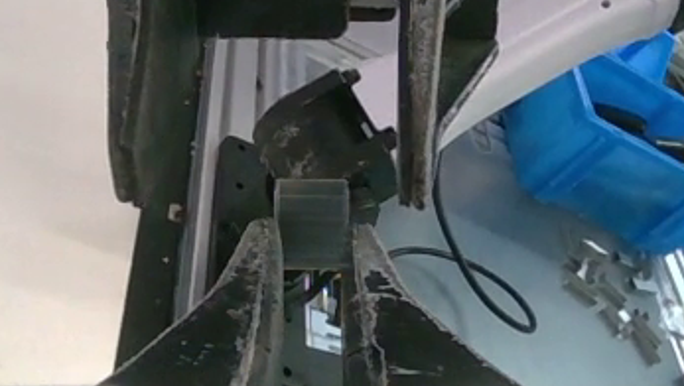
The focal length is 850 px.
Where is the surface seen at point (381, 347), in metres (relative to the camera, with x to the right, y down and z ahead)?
(0.004, 0.016, 0.090)

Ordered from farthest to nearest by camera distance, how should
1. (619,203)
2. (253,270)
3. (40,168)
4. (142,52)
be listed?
(619,203), (40,168), (142,52), (253,270)

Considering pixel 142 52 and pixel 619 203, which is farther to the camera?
pixel 619 203

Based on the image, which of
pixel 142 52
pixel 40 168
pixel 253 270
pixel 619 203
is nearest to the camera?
pixel 253 270

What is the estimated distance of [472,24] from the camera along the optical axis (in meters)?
0.208

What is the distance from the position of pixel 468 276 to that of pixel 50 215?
0.345m

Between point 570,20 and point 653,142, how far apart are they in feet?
1.453

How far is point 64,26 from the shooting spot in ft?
2.071

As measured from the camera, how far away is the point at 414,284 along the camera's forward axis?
2.206 feet

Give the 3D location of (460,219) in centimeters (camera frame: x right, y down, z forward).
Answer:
(10.5, 2.3, 76.4)

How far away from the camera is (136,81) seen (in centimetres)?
14.8

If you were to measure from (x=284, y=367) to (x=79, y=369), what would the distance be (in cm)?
12.9

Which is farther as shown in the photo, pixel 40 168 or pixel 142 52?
pixel 40 168

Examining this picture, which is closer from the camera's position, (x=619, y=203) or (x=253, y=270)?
(x=253, y=270)

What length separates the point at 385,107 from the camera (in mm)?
493

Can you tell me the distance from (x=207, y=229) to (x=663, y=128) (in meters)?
0.594

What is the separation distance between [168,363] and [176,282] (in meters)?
0.472

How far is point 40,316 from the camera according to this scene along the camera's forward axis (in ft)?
1.559

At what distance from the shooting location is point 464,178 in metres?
0.815

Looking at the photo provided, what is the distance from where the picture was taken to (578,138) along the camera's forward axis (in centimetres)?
81.2

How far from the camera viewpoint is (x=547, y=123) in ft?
2.761

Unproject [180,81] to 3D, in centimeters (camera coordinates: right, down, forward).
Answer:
(-3.3, -2.3, 17.3)

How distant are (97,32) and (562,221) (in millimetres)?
493
